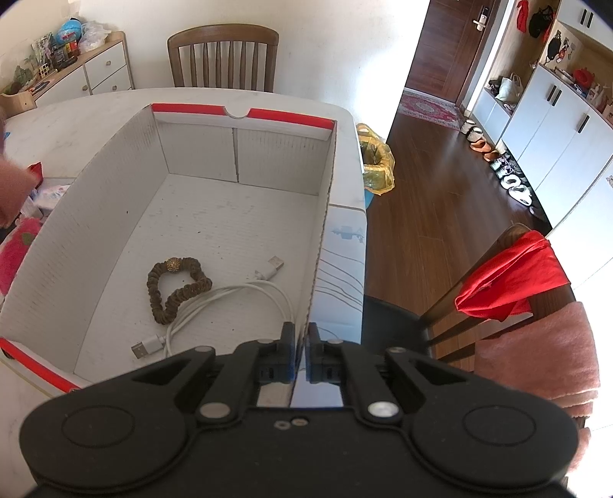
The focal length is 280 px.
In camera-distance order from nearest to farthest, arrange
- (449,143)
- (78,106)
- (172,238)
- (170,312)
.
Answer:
(170,312)
(172,238)
(78,106)
(449,143)

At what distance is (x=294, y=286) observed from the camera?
0.269m

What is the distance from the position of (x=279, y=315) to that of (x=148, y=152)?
0.234 meters

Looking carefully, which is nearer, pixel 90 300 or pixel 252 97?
pixel 90 300

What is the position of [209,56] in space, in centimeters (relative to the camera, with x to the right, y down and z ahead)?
(-36.9, -84.2, 89.6)

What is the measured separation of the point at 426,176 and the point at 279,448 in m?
1.838

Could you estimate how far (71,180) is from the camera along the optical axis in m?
0.328

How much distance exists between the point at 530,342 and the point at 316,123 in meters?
0.399

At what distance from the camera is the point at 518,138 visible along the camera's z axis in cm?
156.3

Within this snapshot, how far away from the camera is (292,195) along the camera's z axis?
1.088 ft

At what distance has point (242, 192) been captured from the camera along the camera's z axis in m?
0.329

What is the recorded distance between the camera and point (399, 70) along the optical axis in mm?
944

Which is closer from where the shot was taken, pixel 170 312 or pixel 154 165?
pixel 170 312

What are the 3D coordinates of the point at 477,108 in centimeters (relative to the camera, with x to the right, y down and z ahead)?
(173.6, -151.0, 208.8)

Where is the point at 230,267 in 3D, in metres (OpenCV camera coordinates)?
(-0.068, 0.005, 0.273)

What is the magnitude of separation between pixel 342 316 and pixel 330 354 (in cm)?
16.5

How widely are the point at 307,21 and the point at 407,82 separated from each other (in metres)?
1.992

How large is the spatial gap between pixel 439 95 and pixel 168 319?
10.441 ft

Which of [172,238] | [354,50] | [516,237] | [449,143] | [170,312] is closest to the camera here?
[170,312]

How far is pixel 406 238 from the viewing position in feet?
4.245

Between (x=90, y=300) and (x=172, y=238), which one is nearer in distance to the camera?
(x=90, y=300)

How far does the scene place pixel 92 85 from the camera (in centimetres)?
76.4

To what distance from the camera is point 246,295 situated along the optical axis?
259mm
